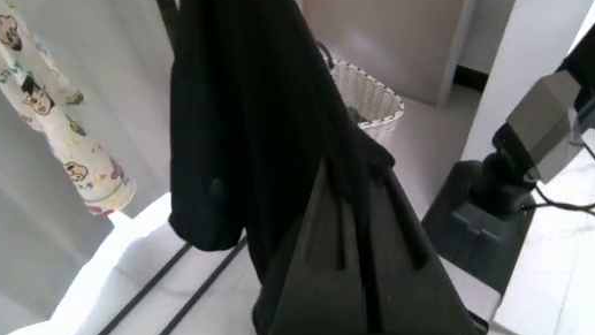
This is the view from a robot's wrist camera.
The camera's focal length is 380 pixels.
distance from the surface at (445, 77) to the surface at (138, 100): 116.0 cm
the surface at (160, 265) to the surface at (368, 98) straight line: 79.0 cm
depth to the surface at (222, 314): 105.2 cm
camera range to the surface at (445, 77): 150.4 cm
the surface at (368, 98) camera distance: 106.0 cm
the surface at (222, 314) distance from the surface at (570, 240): 106.9 cm
